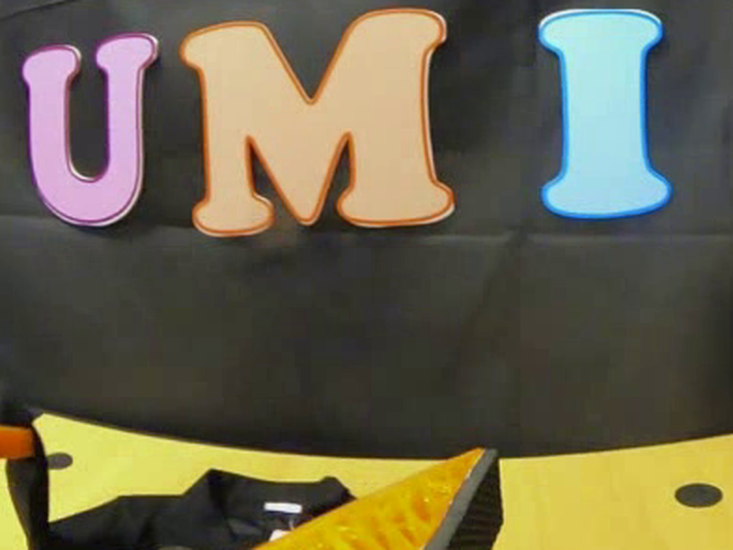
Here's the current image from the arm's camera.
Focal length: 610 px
Is pixel (x=687, y=388) in excess of 100 cm from the lens?
[A] No [B] Yes
[A] No

How far does pixel (x=418, y=388) lie from the point of view of this shot?
[A] 148.7 cm [B] 41.6 cm [C] 78.6 cm
[C] 78.6 cm

Distance, pixel (x=116, y=206) to pixel (x=663, y=194)?
[A] 45.8 cm [B] 74.9 cm [C] 122.4 cm [D] 28.0 cm
[B] 74.9 cm

